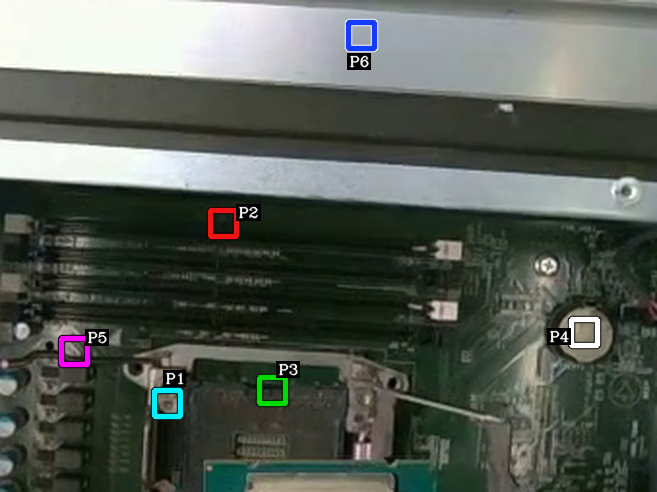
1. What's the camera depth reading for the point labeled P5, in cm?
27.6 centimeters
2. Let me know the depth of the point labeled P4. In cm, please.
28.5 centimeters
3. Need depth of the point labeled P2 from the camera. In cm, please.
28.0 centimeters
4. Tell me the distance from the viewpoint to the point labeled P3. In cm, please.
27.9 centimeters
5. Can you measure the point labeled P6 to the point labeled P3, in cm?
14.6 centimeters
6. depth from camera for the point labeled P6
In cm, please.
31.4 centimeters
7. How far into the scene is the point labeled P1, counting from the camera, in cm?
27.7 centimeters
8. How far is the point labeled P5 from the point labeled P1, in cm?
3.9 centimeters
